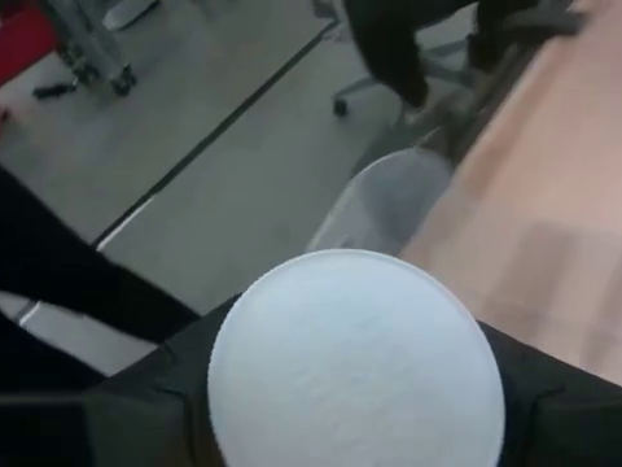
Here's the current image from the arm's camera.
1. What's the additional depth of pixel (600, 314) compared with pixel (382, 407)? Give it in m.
0.13
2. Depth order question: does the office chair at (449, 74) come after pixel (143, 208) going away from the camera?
No.
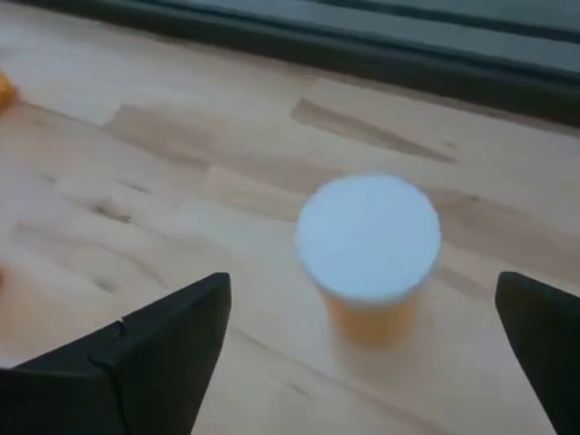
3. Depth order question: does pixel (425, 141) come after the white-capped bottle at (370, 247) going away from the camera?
Yes.
